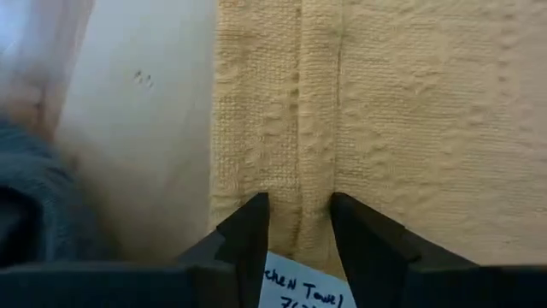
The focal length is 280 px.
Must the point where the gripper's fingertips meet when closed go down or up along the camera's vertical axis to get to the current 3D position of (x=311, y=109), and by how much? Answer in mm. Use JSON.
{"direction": "up", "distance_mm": 36}

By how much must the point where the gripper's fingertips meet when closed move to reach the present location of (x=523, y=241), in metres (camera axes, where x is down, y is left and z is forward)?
(0.016, -0.091, 0.002)

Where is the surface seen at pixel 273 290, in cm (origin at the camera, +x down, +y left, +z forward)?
(4.9, 0.1, 10.1)

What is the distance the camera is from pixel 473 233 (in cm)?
10.9

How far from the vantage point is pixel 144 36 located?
3.99 inches

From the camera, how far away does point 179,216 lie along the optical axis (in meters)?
0.109

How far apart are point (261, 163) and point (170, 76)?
0.047 m

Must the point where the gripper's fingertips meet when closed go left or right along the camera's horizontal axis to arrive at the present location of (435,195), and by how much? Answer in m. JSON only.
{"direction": "right", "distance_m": 0.053}

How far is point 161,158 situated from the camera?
0.349ft

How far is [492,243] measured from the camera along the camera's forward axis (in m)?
0.111

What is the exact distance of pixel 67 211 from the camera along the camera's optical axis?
85 mm

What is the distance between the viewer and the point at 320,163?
104 millimetres

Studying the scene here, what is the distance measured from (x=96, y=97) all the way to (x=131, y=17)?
0.032 metres

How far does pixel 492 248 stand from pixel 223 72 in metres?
0.127

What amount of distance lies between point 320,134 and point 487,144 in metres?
0.067

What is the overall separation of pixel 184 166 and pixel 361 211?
6.7 centimetres

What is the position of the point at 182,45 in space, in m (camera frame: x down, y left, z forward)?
(-0.041, 0.035, 0.102)

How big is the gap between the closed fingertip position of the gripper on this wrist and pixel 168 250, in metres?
0.056

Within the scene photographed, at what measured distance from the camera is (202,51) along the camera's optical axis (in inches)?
4.05

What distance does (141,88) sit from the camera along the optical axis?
103mm

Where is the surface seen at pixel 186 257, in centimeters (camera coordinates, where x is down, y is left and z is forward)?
(2.2, 1.9, 6.0)

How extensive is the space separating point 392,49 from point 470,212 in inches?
2.79
